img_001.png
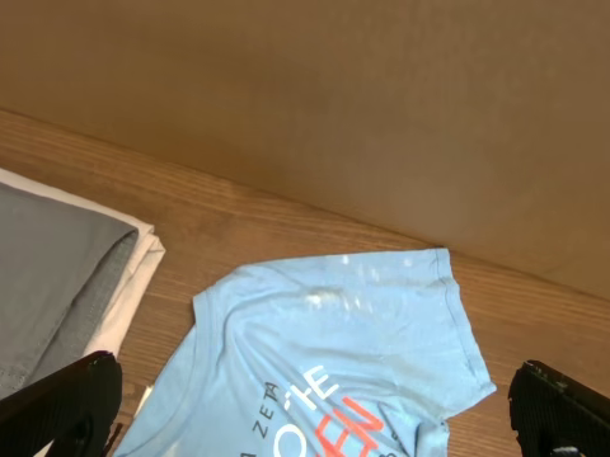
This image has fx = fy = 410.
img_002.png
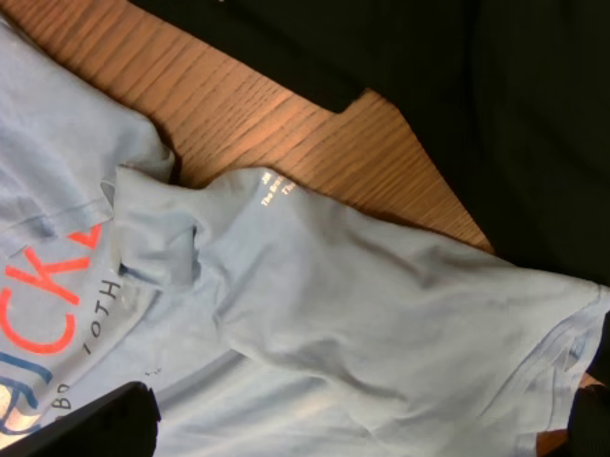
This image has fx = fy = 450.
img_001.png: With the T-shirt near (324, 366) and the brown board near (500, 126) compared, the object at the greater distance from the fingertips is the T-shirt.
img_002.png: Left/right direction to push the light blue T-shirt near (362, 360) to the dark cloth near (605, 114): right.
